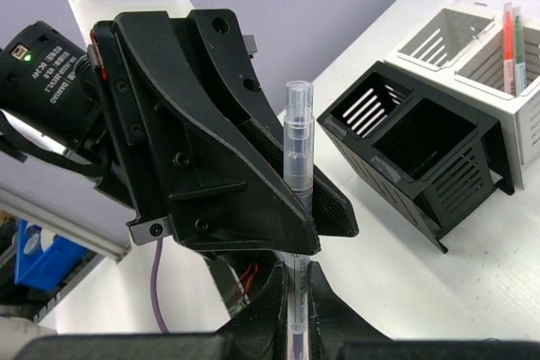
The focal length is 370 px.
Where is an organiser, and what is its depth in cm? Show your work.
Location: (430, 153)
Edge pixels: (359, 78), (481, 201)
Size in the image = sqrt((481 - 359)^2 + (201 - 78)^2) = 173 px
Actual size ≈ 20.6 cm
Depth = focal length * actual size / size in the image = 370 * 20.6 / 173 = 44.1 cm
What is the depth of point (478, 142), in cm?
35.5
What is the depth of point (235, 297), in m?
0.573
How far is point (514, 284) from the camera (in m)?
0.381
